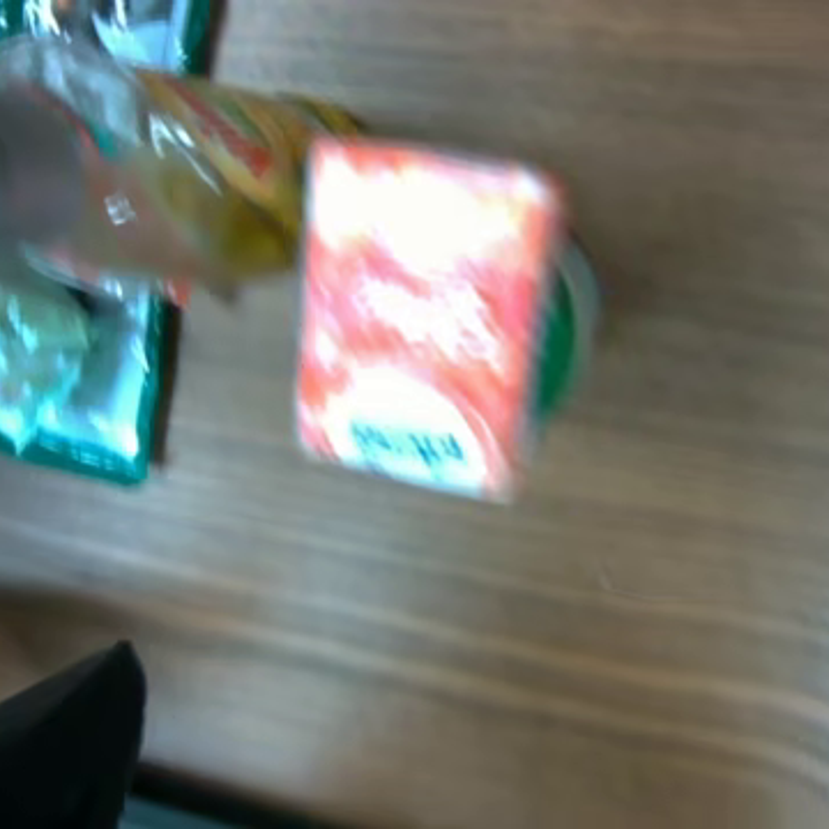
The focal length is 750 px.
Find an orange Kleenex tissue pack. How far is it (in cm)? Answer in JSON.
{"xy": [436, 222], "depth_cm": 15.6}
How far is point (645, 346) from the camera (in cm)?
26.4
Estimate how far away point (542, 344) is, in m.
0.175
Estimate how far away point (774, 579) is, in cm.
27.7
